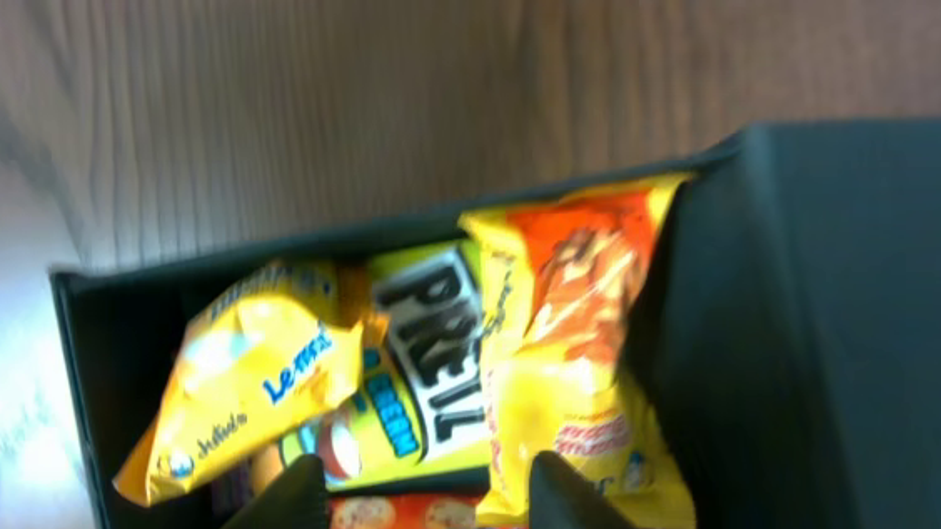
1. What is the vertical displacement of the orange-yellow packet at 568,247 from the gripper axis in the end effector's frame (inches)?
Up by 0.9 inches.
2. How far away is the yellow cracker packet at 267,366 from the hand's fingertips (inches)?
2.4 inches.
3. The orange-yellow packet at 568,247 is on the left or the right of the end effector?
Right.
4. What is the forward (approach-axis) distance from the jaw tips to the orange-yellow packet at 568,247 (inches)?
2.7 inches.
